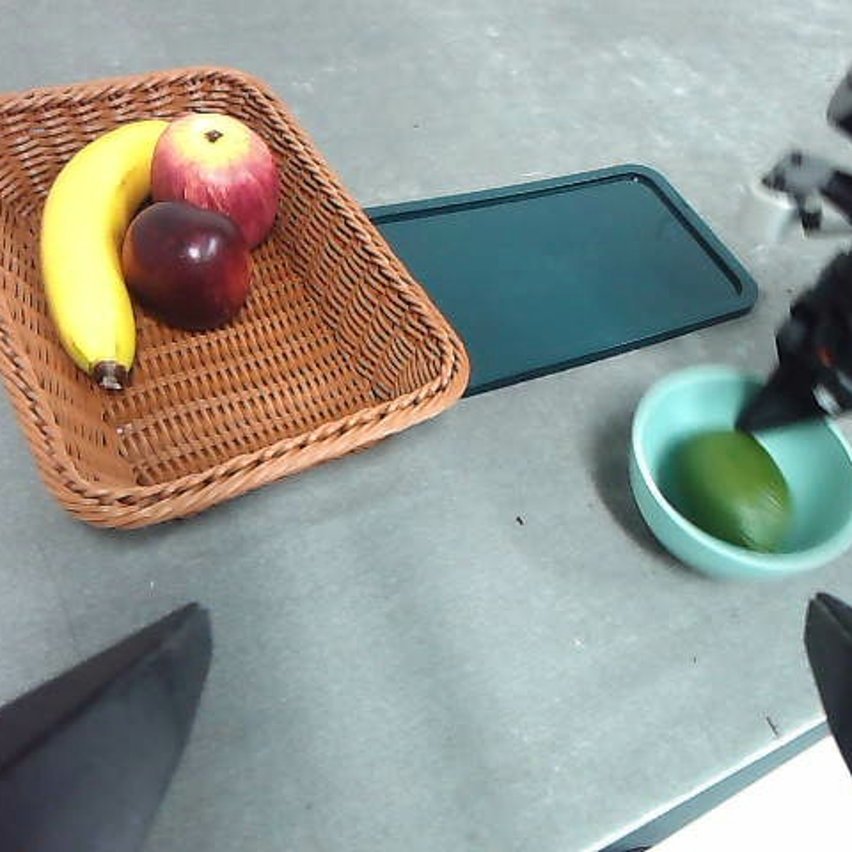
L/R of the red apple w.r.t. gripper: Left.
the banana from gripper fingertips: 38.3 centimetres.
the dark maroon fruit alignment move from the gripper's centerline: 16.5 centimetres left, 0.9 centimetres up.
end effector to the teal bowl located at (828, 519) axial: 28.4 centimetres.
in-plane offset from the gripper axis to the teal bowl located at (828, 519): 16.8 centimetres right, 12.7 centimetres down.
